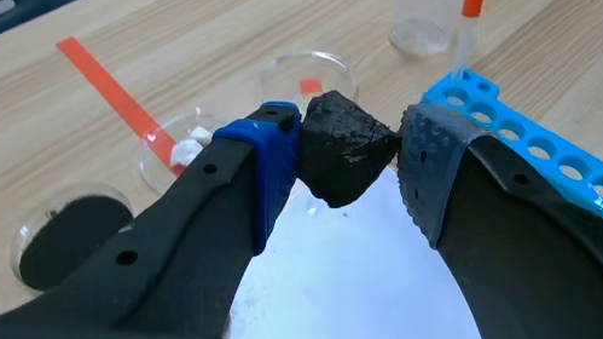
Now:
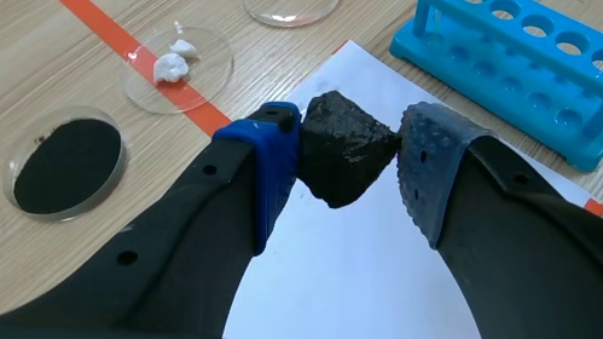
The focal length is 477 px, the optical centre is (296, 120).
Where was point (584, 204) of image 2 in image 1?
hidden
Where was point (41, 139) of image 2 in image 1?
[53, 213]
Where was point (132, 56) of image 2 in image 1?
[151, 137]
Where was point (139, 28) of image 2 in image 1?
[160, 110]
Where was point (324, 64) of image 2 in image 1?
hidden
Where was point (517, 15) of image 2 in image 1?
[523, 136]
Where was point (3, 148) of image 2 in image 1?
[13, 218]
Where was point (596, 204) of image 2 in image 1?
hidden
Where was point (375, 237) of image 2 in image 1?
out of view
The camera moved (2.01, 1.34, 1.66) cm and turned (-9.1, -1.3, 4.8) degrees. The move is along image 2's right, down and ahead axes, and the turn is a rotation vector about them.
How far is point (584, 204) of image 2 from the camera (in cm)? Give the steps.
Same point in image 1: hidden, so can't triangulate
Depth by eye ≈ 29.9 cm
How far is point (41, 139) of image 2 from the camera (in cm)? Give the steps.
Same point in image 1: (53, 213)
Lens distortion: small
Without the rotation = (53, 213) rotated by (9.1, 1.3, -4.8) degrees = (77, 154)
Parallax in x = 77 - 41 = 36 px
Pixels from centre = 77 - 296 = -219 px
Depth = (focal length × move right - pixels from centre × move ahead) / parallax = (477 × 2.01 - (-219) × 1.66) / 36 = (958.77 - (-363.54)) / 36 = 1322.31 / 36 = 36.7 cm
